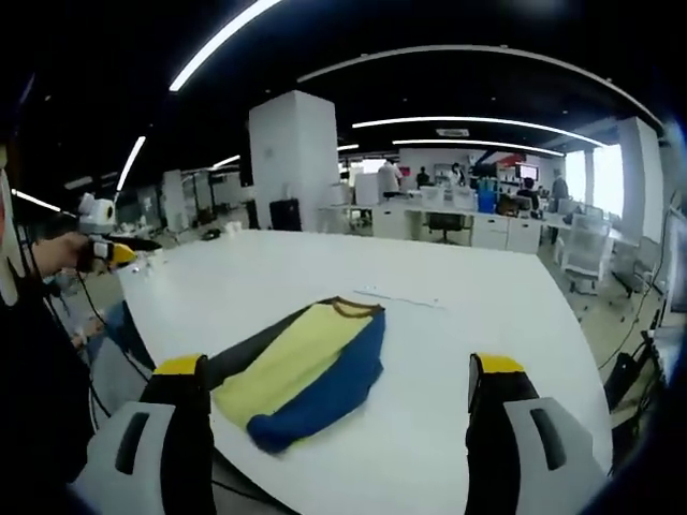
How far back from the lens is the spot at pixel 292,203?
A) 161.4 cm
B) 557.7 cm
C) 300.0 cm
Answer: C) 300.0 cm
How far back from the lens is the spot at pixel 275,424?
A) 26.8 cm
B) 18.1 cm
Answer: A) 26.8 cm
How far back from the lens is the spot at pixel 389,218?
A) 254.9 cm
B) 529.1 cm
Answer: A) 254.9 cm
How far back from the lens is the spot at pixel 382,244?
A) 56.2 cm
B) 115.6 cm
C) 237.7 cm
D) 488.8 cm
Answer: B) 115.6 cm
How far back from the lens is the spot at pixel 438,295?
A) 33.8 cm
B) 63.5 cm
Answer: B) 63.5 cm
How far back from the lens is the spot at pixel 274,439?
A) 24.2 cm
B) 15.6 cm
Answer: A) 24.2 cm
